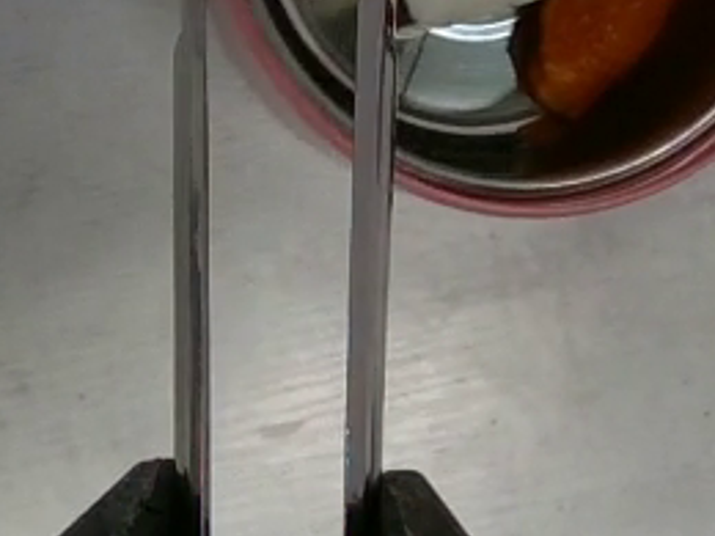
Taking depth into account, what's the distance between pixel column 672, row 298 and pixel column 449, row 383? 7.0 cm
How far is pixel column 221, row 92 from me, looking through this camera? 29.0 cm
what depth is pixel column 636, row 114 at 27.6 cm
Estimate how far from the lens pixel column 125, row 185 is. 29.0 cm
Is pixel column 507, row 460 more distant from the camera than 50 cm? no
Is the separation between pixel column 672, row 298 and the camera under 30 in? yes
